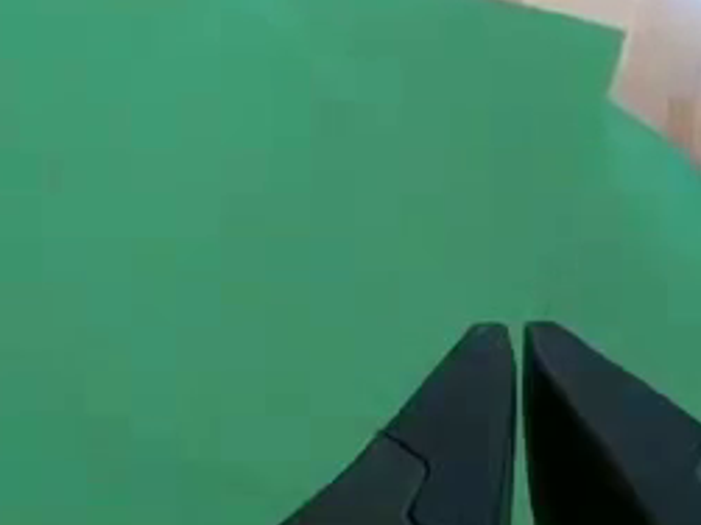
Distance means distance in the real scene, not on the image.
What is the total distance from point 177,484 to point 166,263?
58mm

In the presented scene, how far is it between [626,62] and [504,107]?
2.42 inches

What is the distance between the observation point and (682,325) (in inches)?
10.54

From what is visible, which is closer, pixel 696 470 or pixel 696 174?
pixel 696 470

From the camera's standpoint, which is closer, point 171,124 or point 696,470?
point 696,470

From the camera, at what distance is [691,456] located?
0.069 metres

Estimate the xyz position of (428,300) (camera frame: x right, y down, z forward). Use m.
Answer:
(0.022, 0.010, 0.253)

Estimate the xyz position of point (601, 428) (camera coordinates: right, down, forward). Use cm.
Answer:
(2.1, 1.4, 7.4)

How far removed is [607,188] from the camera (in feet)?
0.950

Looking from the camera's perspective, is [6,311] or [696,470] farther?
[6,311]

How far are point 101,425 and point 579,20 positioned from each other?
0.222 meters

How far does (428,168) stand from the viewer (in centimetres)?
27.6

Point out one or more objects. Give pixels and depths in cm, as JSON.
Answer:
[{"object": "green paper", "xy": [208, 177], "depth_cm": 25.6}]

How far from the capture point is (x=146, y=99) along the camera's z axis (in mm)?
265

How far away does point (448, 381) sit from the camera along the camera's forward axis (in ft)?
0.285

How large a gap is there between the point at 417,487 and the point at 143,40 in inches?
9.29

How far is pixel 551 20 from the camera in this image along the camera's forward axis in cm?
32.5

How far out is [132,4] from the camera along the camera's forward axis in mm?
282
